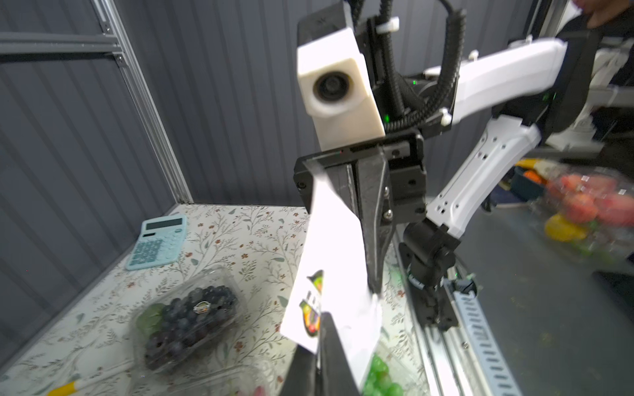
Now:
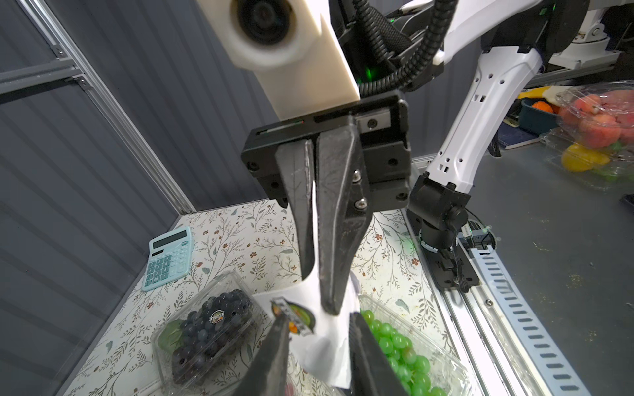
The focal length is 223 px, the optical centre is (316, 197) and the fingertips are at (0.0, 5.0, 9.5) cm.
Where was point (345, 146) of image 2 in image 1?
[378, 169]
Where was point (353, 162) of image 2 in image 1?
[385, 180]
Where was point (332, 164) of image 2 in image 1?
[370, 181]
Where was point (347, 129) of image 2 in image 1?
[379, 156]
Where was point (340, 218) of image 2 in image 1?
[378, 221]
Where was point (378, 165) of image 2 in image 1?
[400, 185]
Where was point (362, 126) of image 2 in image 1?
[388, 154]
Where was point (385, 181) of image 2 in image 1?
[406, 198]
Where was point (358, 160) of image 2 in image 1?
[387, 180]
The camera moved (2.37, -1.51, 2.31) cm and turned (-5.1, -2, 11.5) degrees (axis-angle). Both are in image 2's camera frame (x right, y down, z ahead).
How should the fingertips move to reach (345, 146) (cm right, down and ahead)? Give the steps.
In image 1: (378, 169)
Lens distortion: small
With the camera's turn undone = (378, 169) rotated by (5.1, 2, -11.5) degrees = (379, 135)
Shift in x = 379 - 345 = 34 px
Pixels from centre = 379 - 316 = 63 px
Depth = (focal length · move right - pixels from centre · move ahead) / shift = (223 · 2.37 - 63 · 2.31) / 34 = (528.51 - 145.53) / 34 = 382.98 / 34 = 11.3 cm
Right of the camera ≈ 1.4 cm
Down from the camera ≈ -2.4 cm
Offset = (right, down, depth) - fingertips = (1.4, -2.4, 11.3) - (0.0, 5.0, 9.5) = (1.4, -7.4, 1.8) cm
Would closing now pinch that exact spot? no
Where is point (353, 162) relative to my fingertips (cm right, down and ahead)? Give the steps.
In image 1: (385, 180)
Lens distortion: small
With the camera's turn undone = (385, 180) rotated by (5.1, 2, -11.5) degrees = (388, 145)
Shift in x = 388 - 353 = 35 px
Pixels from centre = 388 - 316 = 72 px
Depth = (focal length · move right - pixels from centre · move ahead) / shift = (223 · 2.37 - 72 · 2.31) / 35 = (528.51 - 166.32) / 35 = 362.19 / 35 = 10.3 cm
Right of the camera = (x - centre x) · depth / focal length = (353 - 316) · 10.3 / 223 = 1.7 cm
Down from the camera = (y - centre y) · depth / focal length = (162 - 197) · 10.3 / 223 = -1.6 cm
Offset = (right, down, depth) - fingertips = (1.7, -1.6, 10.3) - (0.0, 5.0, 9.5) = (1.7, -6.6, 0.8) cm
Would closing now pinch that exact spot? no
